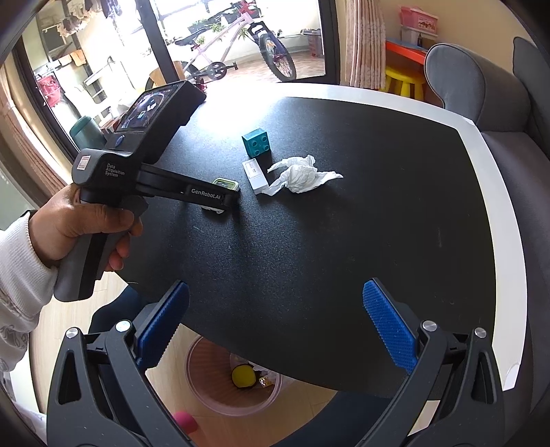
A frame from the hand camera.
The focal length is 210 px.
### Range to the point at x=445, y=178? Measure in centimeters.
About 21.7 centimeters.

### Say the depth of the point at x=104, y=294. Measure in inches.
Close to 28.3 inches.

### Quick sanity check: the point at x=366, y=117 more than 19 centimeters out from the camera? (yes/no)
yes

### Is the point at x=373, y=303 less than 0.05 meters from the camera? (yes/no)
no

